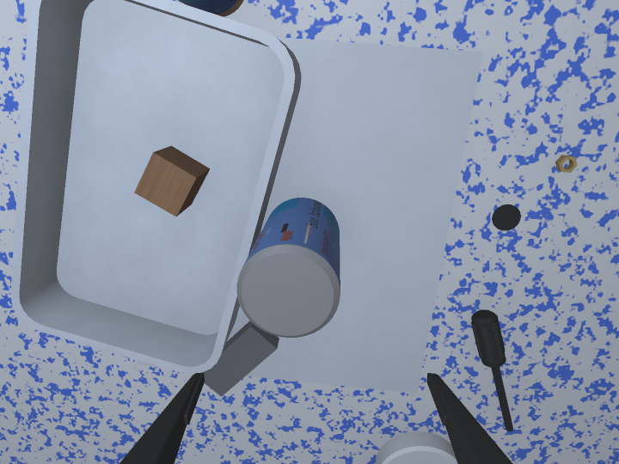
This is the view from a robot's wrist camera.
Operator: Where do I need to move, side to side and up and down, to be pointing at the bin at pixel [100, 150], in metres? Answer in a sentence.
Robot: Aligning the claw with the bin at pixel [100, 150] in the gripper's frame takes 0.185 meters left and 0.044 meters up.
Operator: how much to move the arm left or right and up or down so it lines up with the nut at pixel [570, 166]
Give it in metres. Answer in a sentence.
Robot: Aiming the tool tip at the nut at pixel [570, 166] without moving forward requires 0.208 meters right and 0.035 meters up.
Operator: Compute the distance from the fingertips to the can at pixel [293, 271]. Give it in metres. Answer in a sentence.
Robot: From the end effector fingertips to the can at pixel [293, 271] it is 0.109 meters.
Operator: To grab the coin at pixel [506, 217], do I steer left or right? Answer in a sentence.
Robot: Relative to my fingers, the coin at pixel [506, 217] is on my right.
